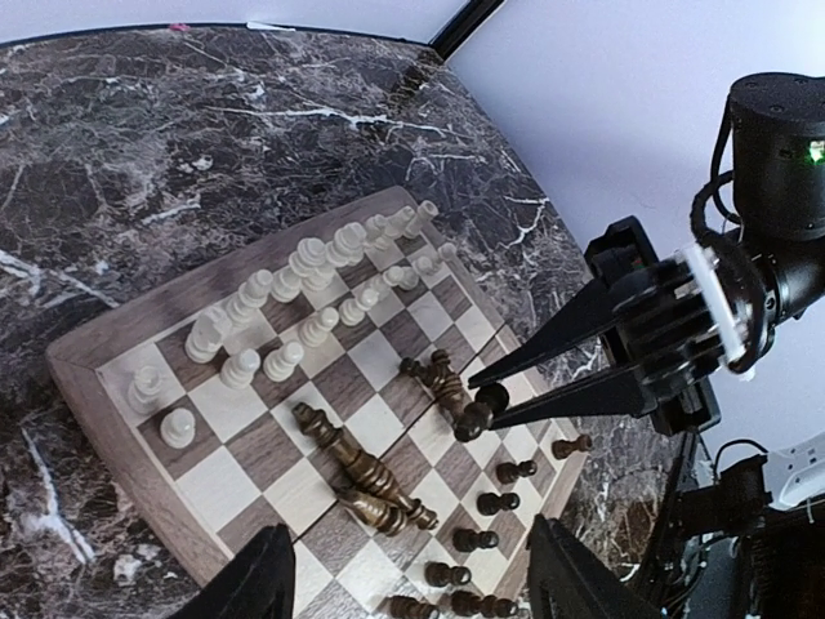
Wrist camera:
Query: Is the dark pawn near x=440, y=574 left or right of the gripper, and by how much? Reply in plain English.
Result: The sideways correction needed to align the end effector with the dark pawn near x=440, y=574 is 1.9 cm to the right.
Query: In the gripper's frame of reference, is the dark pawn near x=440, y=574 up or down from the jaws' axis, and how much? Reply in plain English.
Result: The up/down offset of the dark pawn near x=440, y=574 from the tool axis, in the tool frame, is 13.5 cm down.
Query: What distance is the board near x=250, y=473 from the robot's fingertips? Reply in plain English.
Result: From the end effector fingertips to the board near x=250, y=473 it is 12.9 cm.
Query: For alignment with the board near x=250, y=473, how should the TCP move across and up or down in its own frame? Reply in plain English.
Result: To line the gripper up with the board near x=250, y=473 in its own frame, it should move 7.5 cm to the left and 6.3 cm down.
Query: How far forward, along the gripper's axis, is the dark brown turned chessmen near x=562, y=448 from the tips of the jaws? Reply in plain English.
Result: Ignoring sideways offset, the dark brown turned chessmen near x=562, y=448 is ahead of the fingertips along the tool axis by 19.2 cm.
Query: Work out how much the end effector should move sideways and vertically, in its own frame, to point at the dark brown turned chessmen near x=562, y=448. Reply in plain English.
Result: To center the dark brown turned chessmen near x=562, y=448 on the tool axis, the gripper moves 12.5 cm to the right and 14.4 cm down.
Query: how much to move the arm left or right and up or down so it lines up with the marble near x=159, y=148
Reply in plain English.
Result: Relative to where the gripper currently aims, the marble near x=159, y=148 lies 17.2 cm to the left and 8.4 cm up.
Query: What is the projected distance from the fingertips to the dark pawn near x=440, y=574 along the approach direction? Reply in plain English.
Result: Counting only the direction the gripper points, the dark pawn near x=440, y=574 is ahead of the jaw tips by 7.6 cm.
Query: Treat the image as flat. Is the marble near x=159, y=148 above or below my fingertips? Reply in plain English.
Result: In the image, the marble near x=159, y=148 is above the fingertips.
